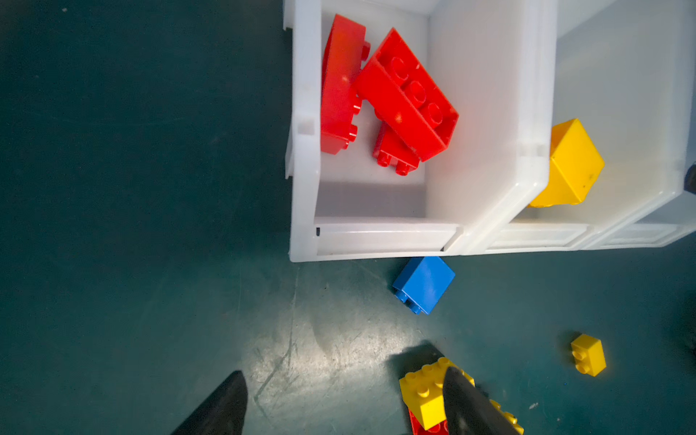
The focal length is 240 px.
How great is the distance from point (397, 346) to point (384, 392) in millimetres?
36

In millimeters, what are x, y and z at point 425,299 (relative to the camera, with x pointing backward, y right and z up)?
(-188, 63, -45)

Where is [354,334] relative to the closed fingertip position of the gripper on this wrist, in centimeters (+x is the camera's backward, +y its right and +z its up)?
(-9.5, 0.9, -2.0)

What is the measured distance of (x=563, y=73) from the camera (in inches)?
7.91

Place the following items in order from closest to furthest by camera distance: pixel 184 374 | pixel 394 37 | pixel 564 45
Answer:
1. pixel 394 37
2. pixel 184 374
3. pixel 564 45

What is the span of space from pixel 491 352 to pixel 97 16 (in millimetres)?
360

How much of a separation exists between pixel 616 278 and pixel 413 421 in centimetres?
27.5

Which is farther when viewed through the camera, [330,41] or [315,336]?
[315,336]

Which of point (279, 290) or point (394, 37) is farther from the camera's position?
point (279, 290)

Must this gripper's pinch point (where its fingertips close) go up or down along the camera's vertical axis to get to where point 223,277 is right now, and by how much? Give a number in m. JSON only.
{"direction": "up", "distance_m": 0.026}

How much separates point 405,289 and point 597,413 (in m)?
0.301

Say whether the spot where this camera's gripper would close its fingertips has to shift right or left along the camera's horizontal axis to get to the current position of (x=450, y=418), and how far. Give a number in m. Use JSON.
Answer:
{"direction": "right", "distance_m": 0.037}

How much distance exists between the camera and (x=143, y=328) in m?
0.151

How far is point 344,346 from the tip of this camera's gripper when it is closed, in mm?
98

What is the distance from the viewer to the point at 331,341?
185 mm

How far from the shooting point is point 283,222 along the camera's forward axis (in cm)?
16.9

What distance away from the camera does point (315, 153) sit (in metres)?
0.096

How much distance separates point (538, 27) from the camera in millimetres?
121

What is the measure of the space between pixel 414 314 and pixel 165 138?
0.691 feet

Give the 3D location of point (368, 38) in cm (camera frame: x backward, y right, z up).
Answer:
(-17.6, 1.8, 13.4)

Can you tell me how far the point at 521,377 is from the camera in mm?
241

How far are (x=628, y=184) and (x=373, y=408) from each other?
238mm

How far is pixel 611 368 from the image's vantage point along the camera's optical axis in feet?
0.911

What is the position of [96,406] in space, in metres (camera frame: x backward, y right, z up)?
(-0.147, -0.150, -0.095)

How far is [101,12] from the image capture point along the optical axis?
0.136 meters

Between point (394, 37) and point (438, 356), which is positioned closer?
point (394, 37)

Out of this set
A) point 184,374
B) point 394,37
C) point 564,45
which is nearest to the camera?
point 394,37
